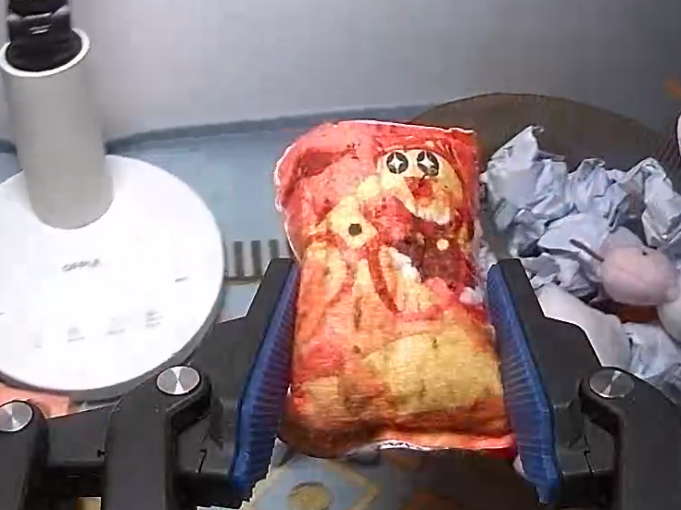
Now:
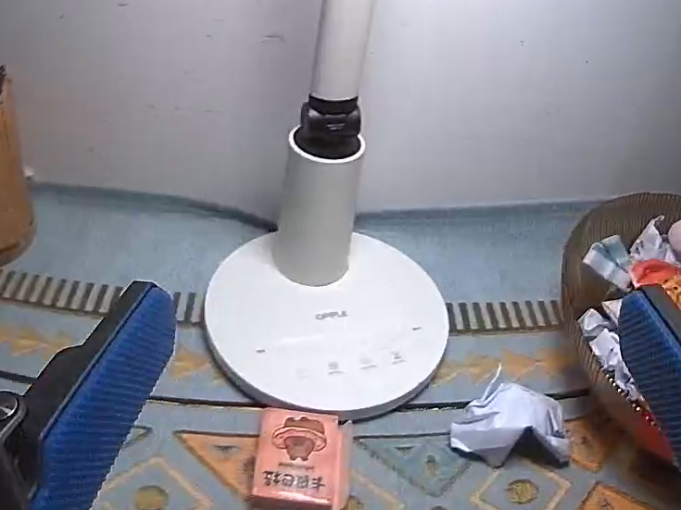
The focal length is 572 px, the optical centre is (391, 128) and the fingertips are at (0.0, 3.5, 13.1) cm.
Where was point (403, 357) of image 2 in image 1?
[159, 318]
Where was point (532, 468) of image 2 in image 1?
[326, 468]
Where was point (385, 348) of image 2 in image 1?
[139, 307]
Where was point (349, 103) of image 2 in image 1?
out of view
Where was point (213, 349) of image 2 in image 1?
out of view
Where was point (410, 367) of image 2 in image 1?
[167, 331]
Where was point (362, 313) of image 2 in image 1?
[117, 261]
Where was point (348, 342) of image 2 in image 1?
[96, 300]
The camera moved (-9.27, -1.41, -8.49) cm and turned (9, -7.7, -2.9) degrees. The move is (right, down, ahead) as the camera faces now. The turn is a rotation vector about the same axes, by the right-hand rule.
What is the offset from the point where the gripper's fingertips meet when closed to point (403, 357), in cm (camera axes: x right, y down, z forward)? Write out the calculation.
Same point in image 1: (159, 318)
Lens distortion: too large to triangulate
Estimated depth: about 33.0 cm
Right of the camera: about 0.7 cm
Down from the camera: about 14.1 cm
From the fingertips = (right, down, depth) - fingertips = (0.7, 14.1, 33.0) - (0.0, 3.5, 13.1) = (0.7, 10.6, 19.9) cm
Is that point where the fingertips would close? no
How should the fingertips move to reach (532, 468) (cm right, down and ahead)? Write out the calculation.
Same point in image 1: (326, 468)
Lens distortion: too large to triangulate
Estimated depth: about 28.6 cm
Right of the camera: about 8.3 cm
Down from the camera: about 20.1 cm
From the fingertips = (right, down, depth) - fingertips = (8.3, 20.1, 28.6) - (0.0, 3.5, 13.1) = (8.3, 16.6, 15.5) cm
Is that point where the fingertips would close? no
